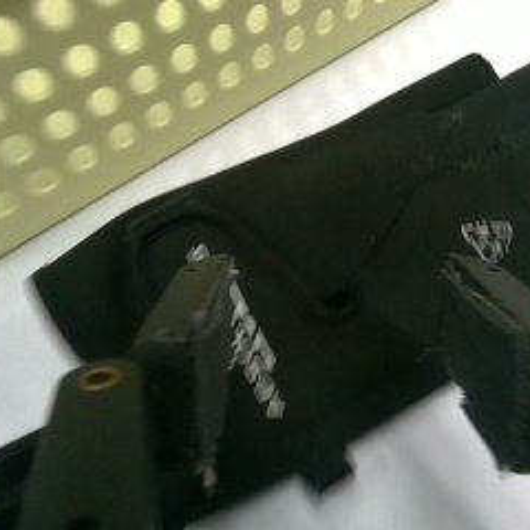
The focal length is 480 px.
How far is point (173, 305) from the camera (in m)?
0.081
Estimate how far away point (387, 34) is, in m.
0.204
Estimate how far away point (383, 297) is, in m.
0.131
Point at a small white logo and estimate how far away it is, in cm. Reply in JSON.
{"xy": [489, 235], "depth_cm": 14.2}
